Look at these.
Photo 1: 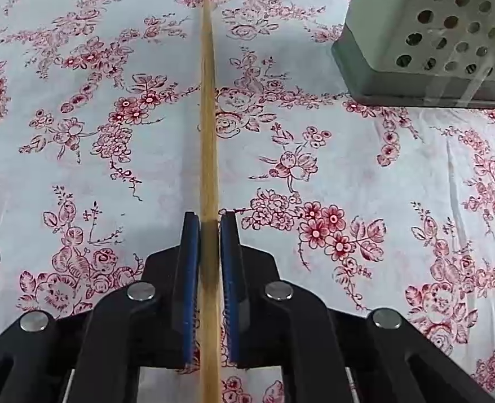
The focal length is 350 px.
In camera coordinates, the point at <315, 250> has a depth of 13.0 cm.
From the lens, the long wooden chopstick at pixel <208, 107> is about 15.5 cm away.
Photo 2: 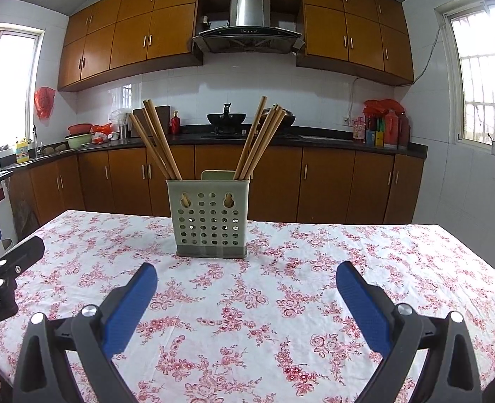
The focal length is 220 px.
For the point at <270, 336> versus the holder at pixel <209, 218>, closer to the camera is the point at <270, 336>.
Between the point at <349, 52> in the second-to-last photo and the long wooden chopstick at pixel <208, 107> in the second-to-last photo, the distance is 8.9 cm.
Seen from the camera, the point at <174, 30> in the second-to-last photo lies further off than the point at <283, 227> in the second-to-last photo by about 5.0 cm.
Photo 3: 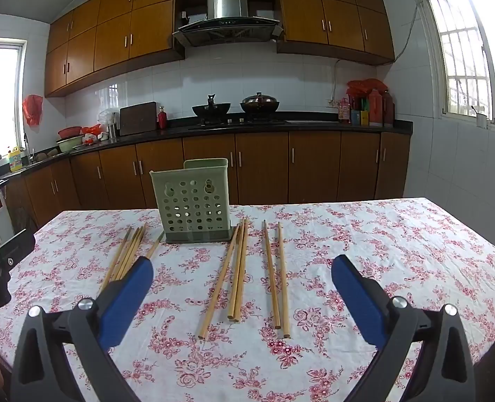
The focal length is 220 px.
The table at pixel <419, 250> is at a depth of 29.5 cm.
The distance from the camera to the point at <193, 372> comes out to 15.4 cm.
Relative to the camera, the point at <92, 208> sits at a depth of 154.9 cm.
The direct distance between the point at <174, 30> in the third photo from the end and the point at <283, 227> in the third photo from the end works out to 13.3 cm.
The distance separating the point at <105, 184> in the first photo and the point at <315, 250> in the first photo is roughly 8.6 cm.
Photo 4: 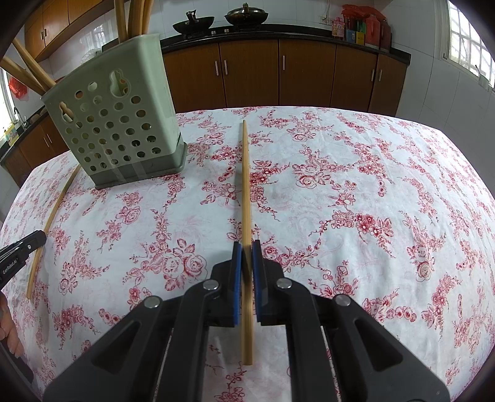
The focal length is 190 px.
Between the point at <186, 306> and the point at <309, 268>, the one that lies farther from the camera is the point at <309, 268>.
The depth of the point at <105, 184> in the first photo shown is 13.2 cm.
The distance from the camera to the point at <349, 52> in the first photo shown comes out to 17.7 cm.
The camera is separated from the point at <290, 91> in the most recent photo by 111.4 cm.
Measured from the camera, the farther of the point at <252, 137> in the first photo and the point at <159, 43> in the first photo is the point at <159, 43> in the first photo.
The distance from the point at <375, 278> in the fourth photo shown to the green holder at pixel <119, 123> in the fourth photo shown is 23.7 cm.
